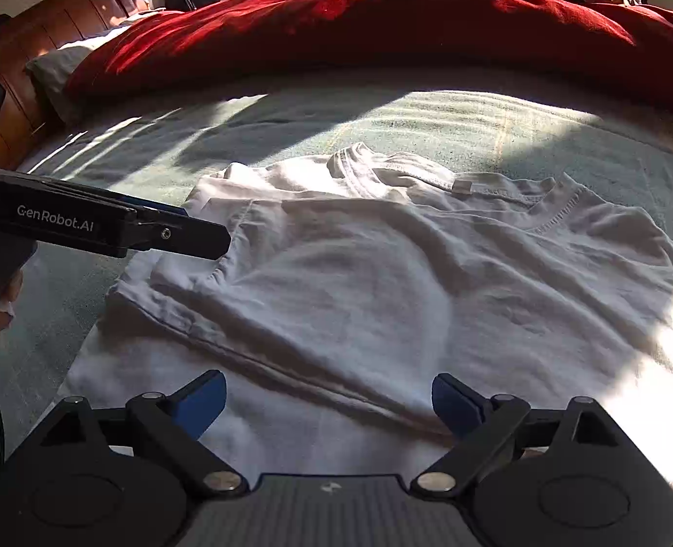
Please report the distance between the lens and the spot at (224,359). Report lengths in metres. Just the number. 0.197
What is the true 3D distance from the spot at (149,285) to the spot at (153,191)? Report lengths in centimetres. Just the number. 18.4
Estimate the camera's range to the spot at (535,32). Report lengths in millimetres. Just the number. 350
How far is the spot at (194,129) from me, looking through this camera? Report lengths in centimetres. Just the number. 48.1
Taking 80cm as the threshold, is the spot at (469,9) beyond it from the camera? No
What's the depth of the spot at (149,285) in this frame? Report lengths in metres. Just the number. 0.237
